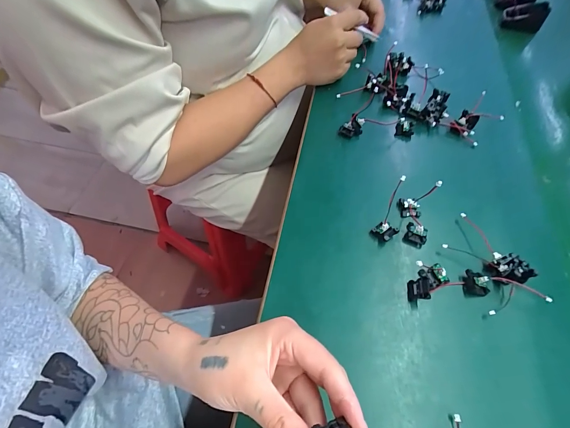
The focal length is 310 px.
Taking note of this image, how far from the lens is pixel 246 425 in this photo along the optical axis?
243mm

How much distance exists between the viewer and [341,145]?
40.9 cm

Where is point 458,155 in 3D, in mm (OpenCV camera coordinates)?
(228, -77, 408)

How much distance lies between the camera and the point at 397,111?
0.449 meters

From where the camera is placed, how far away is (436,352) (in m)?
0.276

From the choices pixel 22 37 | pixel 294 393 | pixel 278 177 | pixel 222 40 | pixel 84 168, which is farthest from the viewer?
pixel 84 168

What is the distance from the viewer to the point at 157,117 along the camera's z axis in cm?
36.4

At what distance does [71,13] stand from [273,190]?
35.3 cm

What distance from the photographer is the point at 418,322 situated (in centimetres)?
29.0

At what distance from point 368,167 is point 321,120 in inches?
4.02

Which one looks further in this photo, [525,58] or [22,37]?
[525,58]

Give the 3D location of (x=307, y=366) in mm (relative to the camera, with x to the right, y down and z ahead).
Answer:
(15, 101, 207)

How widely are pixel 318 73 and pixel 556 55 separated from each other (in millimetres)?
483

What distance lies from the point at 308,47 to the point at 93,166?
1.404 m

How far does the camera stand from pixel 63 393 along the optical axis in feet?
0.736

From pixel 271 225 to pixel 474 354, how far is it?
365 mm

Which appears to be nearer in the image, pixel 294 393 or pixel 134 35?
pixel 294 393

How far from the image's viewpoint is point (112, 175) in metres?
1.472

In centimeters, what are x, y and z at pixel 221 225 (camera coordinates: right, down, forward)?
(-12.6, 2.2, 62.0)

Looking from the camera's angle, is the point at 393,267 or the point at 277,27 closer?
the point at 393,267

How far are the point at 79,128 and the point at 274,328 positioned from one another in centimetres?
32.2

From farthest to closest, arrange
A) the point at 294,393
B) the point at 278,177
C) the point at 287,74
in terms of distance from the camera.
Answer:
1. the point at 278,177
2. the point at 287,74
3. the point at 294,393

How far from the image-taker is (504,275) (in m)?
0.300
